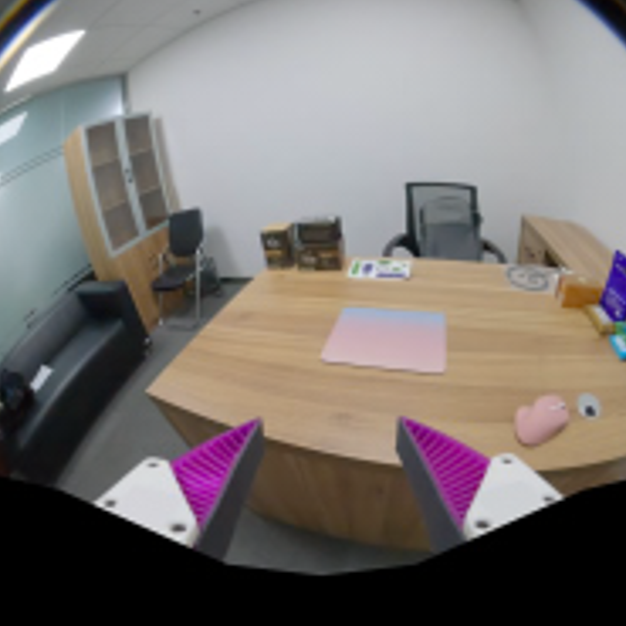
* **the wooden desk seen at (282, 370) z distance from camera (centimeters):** 60.9
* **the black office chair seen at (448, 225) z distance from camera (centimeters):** 136.1
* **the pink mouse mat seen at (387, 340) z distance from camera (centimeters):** 63.7
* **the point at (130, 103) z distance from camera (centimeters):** 203.0
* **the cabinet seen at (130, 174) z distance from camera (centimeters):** 187.2
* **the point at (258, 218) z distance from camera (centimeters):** 236.9
